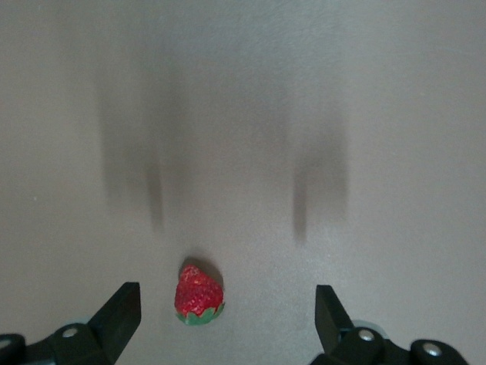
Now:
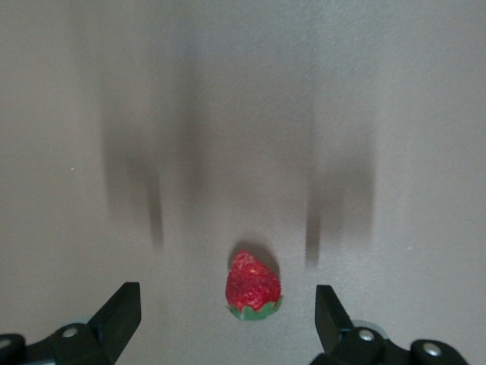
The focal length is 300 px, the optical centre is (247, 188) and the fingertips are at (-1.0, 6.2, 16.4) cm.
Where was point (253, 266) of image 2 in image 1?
[196, 278]
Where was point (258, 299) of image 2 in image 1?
[200, 305]
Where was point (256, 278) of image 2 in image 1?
[199, 287]
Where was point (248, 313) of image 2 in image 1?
[192, 318]
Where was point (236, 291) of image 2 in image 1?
[181, 300]
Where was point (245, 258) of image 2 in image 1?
[190, 271]
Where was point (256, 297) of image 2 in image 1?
[198, 304]
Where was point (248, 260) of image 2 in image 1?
[193, 272]
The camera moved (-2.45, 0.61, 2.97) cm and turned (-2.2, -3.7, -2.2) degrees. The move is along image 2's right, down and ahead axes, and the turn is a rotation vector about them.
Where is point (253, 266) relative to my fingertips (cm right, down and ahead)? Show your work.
Match in image 1: (196, 278)
Lens distortion: small
Without the rotation = (196, 278) rotated by (2.2, 3.7, 2.2) degrees = (213, 263)
Parallax in x = 213 - 253 = -40 px
Pixels from centre = 213 - 247 = -34 px
Depth = (focal length * move right - pixels from centre * move ahead) / parallax = (300 * (-2.45) - (-34) * 2.97) / (-40) = (-735 - (-100.98)) / (-40) = -634.02 / (-40) = 15.9 cm
Right of the camera = (x - centre x) * depth / focal length = (253 - 247) * 15.9 / 300 = 0.3 cm
Down from the camera = (y - centre y) * depth / focal length = (266 - 188) * 15.9 / 300 = 4.1 cm
From the fingertips = (right, down, depth) - fingertips = (0.3, 4.1, 15.9) - (-1.0, 6.2, 16.4) = (1.3, -2.1, -0.5) cm
Would closing now pinch that exact spot? no
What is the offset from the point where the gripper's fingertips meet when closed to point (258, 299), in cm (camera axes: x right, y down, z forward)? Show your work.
Match in image 1: (200, 305)
Lens distortion: small
Without the rotation = (200, 305) rotated by (2.2, 3.7, 2.2) degrees = (216, 290)
Parallax in x = 216 - 258 = -42 px
Pixels from centre = 216 - 247 = -31 px
Depth = (focal length * move right - pixels from centre * move ahead) / parallax = (300 * (-2.45) - (-31) * 2.97) / (-42) = (-735 - (-92.07)) / (-42) = -642.93 / (-42) = 15.3 cm
Right of the camera = (x - centre x) * depth / focal length = (258 - 247) * 15.3 / 300 = 0.6 cm
Down from the camera = (y - centre y) * depth / focal length = (299 - 188) * 15.3 / 300 = 5.7 cm
From the fingertips = (right, down, depth) - fingertips = (0.6, 5.7, 15.3) - (-1.0, 6.2, 16.4) = (1.6, -0.5, -1.1) cm
Would closing now pinch that exact spot? yes
